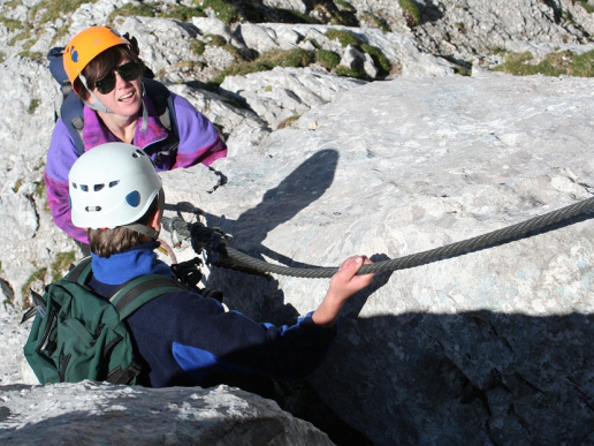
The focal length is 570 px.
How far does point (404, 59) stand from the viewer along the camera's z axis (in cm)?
1438

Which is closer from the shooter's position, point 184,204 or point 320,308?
point 320,308

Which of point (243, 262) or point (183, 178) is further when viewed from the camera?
point (183, 178)

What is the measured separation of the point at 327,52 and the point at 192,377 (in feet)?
36.2

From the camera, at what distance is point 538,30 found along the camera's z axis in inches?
806

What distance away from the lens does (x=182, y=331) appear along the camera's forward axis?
3.41 meters

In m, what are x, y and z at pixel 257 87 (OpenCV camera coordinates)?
(-0.84, -2.88, 12.11)

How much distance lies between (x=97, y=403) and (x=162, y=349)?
1.01 m

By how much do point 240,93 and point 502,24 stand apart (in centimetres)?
1214

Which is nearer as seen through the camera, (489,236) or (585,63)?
(489,236)

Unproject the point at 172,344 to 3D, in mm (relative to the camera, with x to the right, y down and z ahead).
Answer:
(-768, 743, 3493)

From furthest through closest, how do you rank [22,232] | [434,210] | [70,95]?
[22,232] → [70,95] → [434,210]

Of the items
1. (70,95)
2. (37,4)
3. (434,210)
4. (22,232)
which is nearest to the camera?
(434,210)

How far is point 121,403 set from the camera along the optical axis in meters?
2.51

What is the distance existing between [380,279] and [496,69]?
12.7 metres

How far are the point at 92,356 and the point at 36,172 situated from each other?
35.8ft

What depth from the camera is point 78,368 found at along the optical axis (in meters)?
3.45

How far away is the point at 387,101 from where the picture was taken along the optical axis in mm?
7674

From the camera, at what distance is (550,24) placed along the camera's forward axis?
824 inches

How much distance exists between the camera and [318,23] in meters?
17.9

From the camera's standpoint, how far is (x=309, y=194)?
20.3ft

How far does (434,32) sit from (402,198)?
15.6 meters

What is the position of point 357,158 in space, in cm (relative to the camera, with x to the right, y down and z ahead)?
(68, -72, 643)
